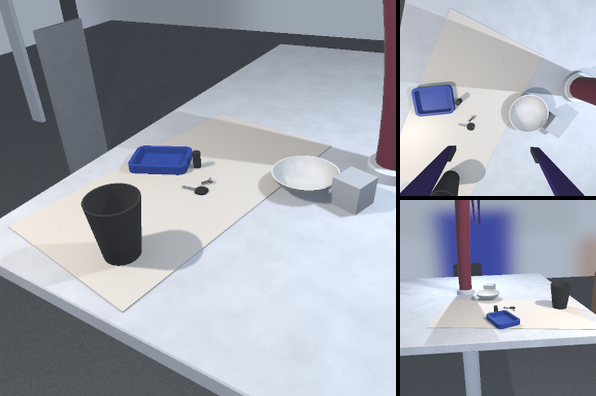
Guess how far the key located at (468, 126) is from the lens.
It's about 45.3 centimeters away.

Depth estimate for pixel (483, 39), please.
Its depth is about 41.0 centimeters.

Let me know the depth of the bowl located at (528, 114).
The bowl located at (528, 114) sits about 45.4 centimeters away.

What's the range from the camera to the cube located at (555, 126)?
42.0 centimeters, roughly.

If I'm looking through this camera, how far away is the tray located at (433, 100)?
Somewhere near 43.3 centimeters.

what depth is pixel (574, 34) at
42.2 centimeters, roughly.

Which is farther out, pixel (516, 140) or the cap located at (458, 102)?
Pixel (516, 140) is further.

